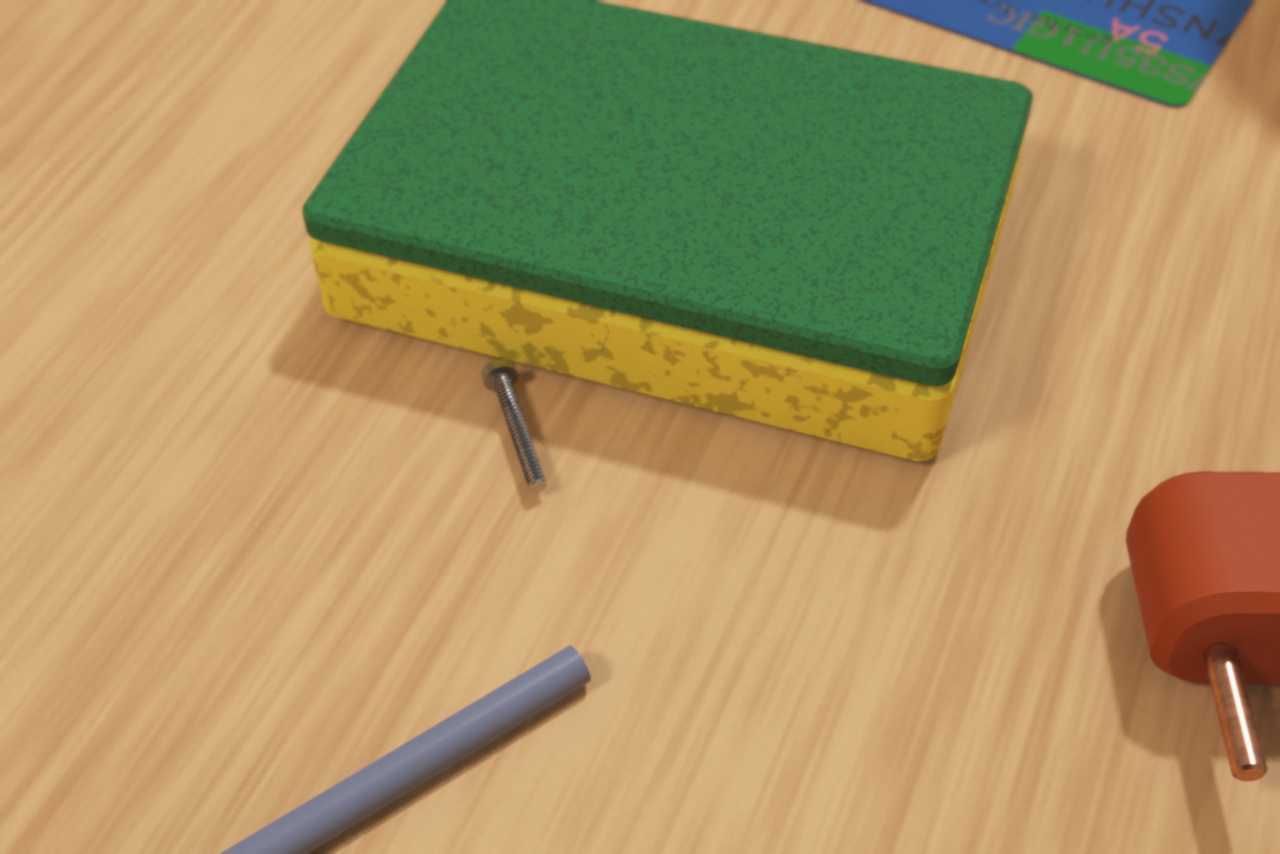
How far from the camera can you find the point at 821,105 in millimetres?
264

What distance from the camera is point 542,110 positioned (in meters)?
0.264

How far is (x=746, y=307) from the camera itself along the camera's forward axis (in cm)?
23.5

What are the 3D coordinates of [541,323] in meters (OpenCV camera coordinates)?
(-0.015, -0.016, 0.249)

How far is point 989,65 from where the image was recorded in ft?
1.016

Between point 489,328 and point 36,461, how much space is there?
0.242 ft

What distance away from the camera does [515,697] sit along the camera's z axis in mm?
214

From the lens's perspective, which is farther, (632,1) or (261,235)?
(632,1)

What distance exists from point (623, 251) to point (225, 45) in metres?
0.120

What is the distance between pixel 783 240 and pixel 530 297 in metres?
0.040

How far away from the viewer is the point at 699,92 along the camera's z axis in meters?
0.267

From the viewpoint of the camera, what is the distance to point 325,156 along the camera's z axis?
11.61 inches

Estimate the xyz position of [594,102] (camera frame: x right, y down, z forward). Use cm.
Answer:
(-0.8, -5.4, 26.6)

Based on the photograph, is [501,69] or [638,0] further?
[638,0]

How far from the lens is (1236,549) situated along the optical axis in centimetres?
20.9

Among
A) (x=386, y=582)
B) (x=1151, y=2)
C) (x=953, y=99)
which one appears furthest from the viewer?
(x=1151, y=2)

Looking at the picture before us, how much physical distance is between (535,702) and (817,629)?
0.042 meters
